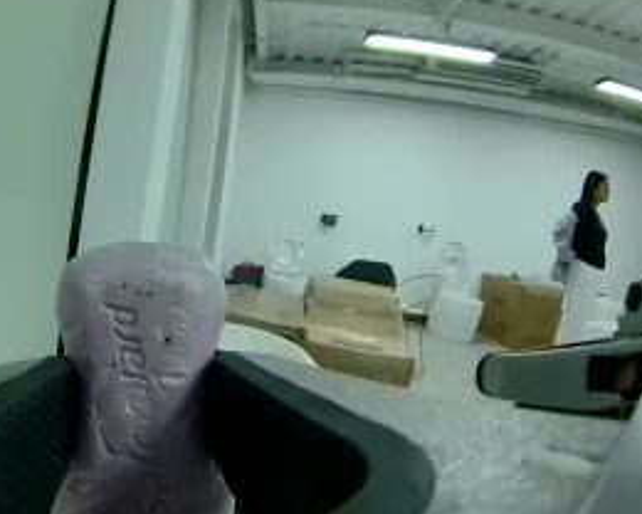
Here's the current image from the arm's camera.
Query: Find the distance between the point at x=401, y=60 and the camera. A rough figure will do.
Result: 400 centimeters
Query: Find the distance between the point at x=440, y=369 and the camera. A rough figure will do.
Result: 352 centimeters
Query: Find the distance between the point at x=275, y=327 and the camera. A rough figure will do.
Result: 179 centimeters
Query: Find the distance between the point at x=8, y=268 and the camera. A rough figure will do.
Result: 62 centimeters
